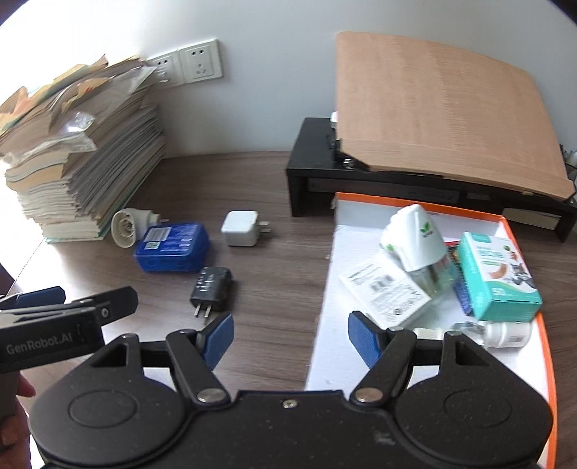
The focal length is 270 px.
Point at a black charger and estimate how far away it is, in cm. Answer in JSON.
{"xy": [212, 285], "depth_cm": 27.1}
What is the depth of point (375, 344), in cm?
9.5
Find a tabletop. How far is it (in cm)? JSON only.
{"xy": [274, 281], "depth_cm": 29.4}
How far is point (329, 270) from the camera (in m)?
0.30
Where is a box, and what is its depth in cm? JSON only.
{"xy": [503, 276], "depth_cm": 19.2}
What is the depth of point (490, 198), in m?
0.35
